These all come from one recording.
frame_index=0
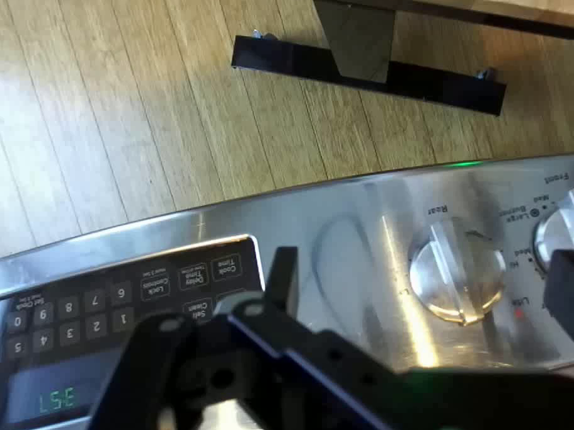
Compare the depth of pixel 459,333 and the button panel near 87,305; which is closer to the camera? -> Pixel 459,333
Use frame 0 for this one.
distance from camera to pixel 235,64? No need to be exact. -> ~1249 mm
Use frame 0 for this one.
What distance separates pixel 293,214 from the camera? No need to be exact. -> ~289 mm
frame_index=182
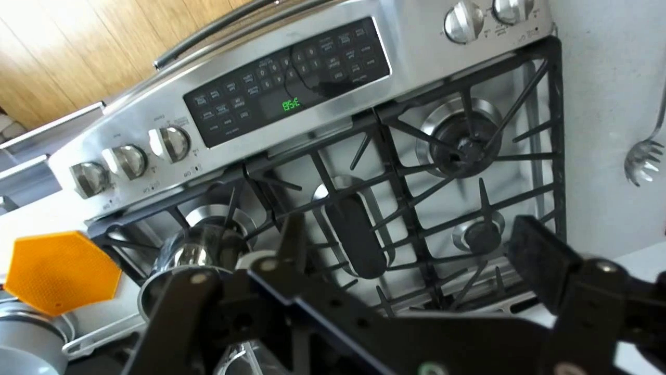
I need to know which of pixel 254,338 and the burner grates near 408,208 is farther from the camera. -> The burner grates near 408,208
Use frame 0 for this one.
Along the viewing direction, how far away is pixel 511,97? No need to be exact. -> ~1126 mm
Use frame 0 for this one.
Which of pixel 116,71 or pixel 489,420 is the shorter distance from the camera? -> Pixel 489,420
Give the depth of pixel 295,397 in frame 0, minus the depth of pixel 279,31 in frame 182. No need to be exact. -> -431 mm
